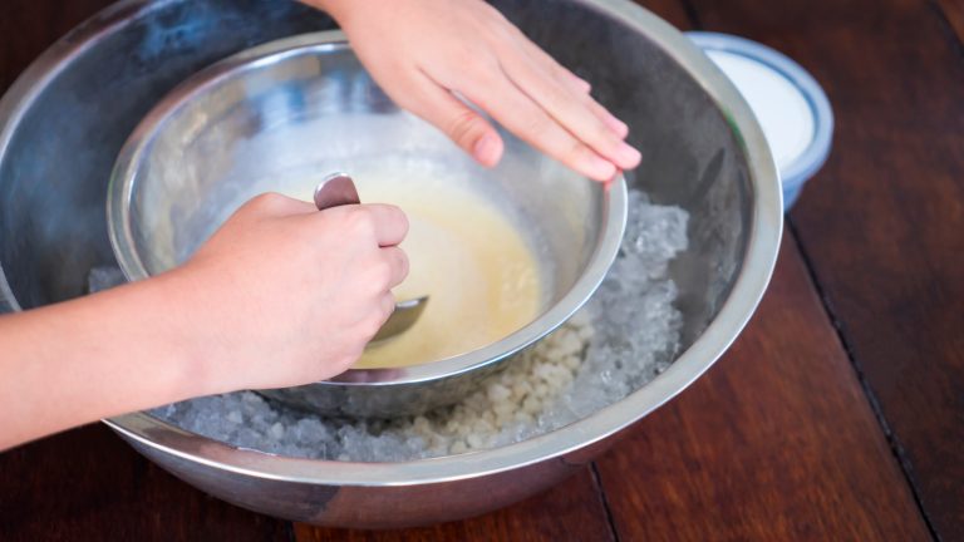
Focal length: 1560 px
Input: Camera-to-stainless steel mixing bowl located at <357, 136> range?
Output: 0.844 metres
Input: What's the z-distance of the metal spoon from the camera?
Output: 0.688 metres
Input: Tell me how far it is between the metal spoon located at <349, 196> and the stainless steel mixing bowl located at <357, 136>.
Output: 0.161 metres
